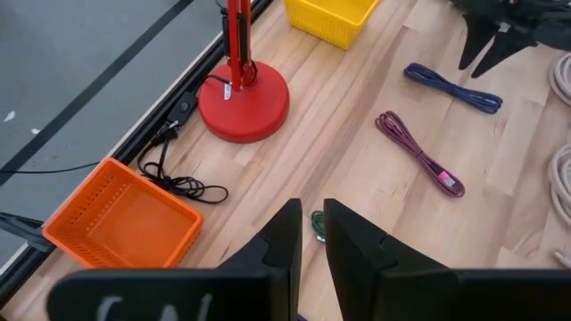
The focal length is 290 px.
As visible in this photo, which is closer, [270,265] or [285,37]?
[270,265]

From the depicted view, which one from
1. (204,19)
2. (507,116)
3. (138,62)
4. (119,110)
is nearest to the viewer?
(507,116)

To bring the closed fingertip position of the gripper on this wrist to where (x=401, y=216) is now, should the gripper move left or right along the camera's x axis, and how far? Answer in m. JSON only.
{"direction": "right", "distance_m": 0.152}

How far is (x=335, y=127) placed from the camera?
0.468 m

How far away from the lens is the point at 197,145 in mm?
453

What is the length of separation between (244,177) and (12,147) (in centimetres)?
158.0

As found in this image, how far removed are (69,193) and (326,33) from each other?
4.486 feet

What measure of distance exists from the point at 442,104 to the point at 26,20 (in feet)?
7.551

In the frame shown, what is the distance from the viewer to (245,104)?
45.2cm

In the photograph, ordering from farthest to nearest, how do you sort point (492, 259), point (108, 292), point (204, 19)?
point (204, 19) → point (492, 259) → point (108, 292)

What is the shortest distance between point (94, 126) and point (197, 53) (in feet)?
2.152

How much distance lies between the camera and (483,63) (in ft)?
1.360

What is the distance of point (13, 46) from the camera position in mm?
1618

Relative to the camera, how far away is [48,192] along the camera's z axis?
1297mm

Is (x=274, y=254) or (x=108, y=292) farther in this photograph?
(x=274, y=254)

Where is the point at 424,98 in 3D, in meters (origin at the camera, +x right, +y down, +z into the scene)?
(0.232, -0.110, 0.490)

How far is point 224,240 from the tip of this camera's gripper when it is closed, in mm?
318

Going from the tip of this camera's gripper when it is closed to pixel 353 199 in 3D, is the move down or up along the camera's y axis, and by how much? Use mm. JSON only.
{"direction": "down", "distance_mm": 34}

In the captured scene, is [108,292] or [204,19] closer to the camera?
[108,292]

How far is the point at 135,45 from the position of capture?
162.7cm

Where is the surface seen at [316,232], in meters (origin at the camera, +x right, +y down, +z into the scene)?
(0.039, 0.095, 0.397)

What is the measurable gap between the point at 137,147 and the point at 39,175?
128.4 cm

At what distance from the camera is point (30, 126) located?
4.677 feet

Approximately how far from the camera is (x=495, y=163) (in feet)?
1.460

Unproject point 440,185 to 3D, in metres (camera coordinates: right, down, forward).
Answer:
(0.224, 0.033, 0.423)

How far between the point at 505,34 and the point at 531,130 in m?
0.185

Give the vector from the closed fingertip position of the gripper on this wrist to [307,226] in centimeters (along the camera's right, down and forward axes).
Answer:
(1.7, 7.1, 29.7)
